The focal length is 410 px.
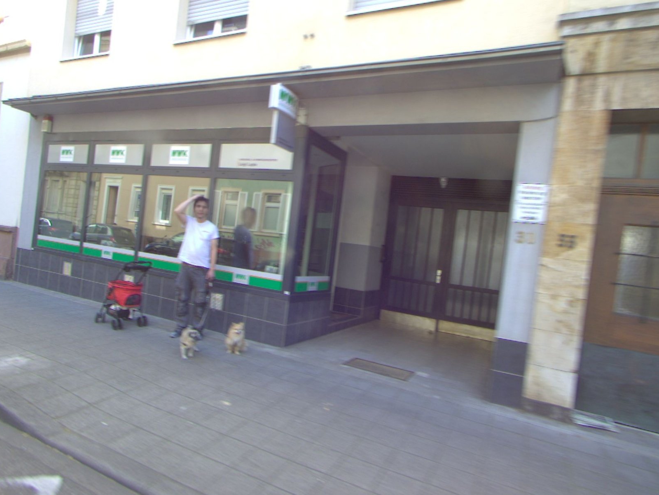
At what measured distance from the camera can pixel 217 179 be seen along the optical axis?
590 centimetres

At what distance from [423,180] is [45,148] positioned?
7426 mm

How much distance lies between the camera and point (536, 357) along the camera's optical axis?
157 inches

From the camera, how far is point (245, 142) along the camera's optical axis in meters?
5.76

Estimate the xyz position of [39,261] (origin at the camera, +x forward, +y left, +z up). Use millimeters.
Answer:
(7807, 5589, -263)

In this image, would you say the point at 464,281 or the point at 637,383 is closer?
the point at 637,383

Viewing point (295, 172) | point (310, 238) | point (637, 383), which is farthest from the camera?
point (310, 238)

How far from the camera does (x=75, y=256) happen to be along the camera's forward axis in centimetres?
732

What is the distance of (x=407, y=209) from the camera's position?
32.3ft

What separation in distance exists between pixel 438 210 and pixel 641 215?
14.1ft

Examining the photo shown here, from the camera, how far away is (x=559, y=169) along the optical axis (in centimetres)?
400

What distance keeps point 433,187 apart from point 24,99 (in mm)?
8446

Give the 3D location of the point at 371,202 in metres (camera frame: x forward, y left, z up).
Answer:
(7.88, -0.81, 0.83)

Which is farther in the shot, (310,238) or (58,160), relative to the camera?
(58,160)

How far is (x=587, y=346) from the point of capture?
4.15 metres

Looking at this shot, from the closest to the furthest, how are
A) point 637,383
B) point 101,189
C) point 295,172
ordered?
point 637,383 → point 295,172 → point 101,189

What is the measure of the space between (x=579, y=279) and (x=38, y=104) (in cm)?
866

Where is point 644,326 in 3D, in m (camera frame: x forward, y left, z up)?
(3.97, -3.08, -0.74)

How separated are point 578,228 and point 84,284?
24.7 ft

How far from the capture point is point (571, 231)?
393cm

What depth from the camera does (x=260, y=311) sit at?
216 inches

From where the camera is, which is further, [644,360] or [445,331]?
[445,331]

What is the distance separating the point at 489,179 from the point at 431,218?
126 centimetres
